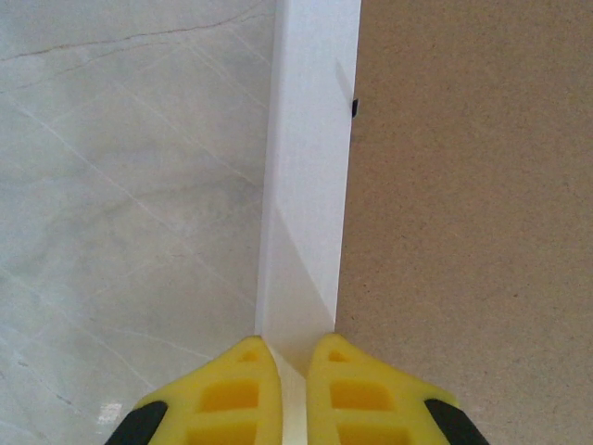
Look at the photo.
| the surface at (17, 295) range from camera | 10 centimeters |
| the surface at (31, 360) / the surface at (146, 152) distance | 7 centimeters |
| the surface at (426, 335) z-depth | 12 centimeters |
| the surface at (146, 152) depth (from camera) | 10 centimeters |
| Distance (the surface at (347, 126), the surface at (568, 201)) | 9 centimeters |
